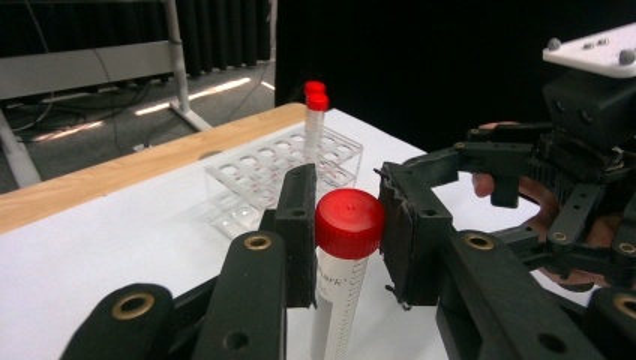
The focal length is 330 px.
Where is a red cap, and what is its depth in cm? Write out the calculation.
Position in the image: (350, 212)
Endpoints: (349, 189), (349, 258)
Span in the image = 258 - 189 = 69 px
Real span: about 2.1 cm
Distance = focal length * real span / span in the image = 330 * 2.1 / 69 = 10.0 cm
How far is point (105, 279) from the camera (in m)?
0.28
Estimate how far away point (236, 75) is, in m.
2.37
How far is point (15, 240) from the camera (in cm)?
30.5
